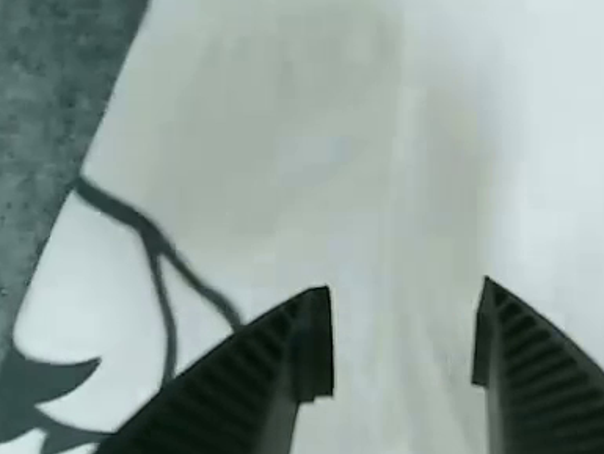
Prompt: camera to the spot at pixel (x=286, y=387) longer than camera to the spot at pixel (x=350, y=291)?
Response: no

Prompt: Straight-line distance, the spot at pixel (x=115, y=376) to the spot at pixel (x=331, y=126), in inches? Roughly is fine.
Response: 3 in

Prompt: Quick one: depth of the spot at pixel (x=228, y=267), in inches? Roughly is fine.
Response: 7 in

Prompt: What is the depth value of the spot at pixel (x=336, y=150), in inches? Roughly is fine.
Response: 6 in

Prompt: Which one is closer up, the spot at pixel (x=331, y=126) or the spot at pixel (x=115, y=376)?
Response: the spot at pixel (x=331, y=126)

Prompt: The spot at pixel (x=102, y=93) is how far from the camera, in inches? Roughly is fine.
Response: 6 in

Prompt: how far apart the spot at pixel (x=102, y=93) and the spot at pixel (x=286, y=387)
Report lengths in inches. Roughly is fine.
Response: 3 in

